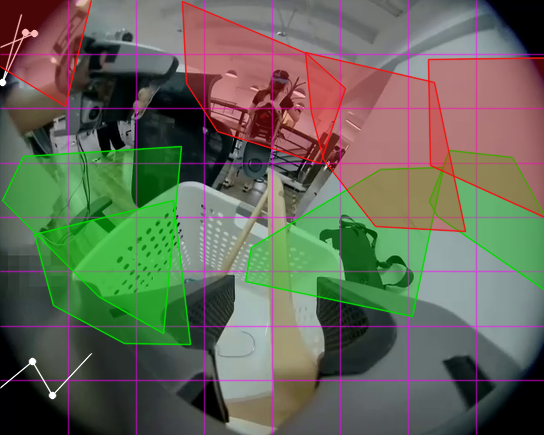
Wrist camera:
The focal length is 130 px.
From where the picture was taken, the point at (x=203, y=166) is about 0.42 meters away.
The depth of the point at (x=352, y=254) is 0.34 meters.
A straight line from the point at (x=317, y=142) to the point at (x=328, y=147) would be 0.21 meters long.
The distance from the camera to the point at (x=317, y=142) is 1.98 meters.
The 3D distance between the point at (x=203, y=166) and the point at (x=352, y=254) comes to 0.57 meters.
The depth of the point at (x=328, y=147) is 1.99 meters.
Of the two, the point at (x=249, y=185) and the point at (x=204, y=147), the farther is the point at (x=249, y=185).
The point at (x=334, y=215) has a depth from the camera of 0.83 meters.
